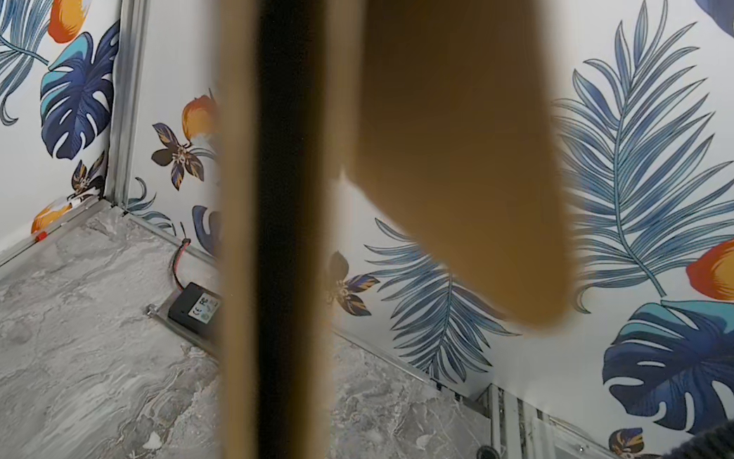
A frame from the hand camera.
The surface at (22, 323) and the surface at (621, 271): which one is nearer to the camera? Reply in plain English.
the surface at (22, 323)
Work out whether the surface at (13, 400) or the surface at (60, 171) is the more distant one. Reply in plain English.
It's the surface at (60, 171).
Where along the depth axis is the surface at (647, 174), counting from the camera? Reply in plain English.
Depth: 640 millimeters.
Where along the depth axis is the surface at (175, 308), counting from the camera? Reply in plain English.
Roughly 644 millimeters.
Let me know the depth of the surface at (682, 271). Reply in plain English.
684 millimeters or so.
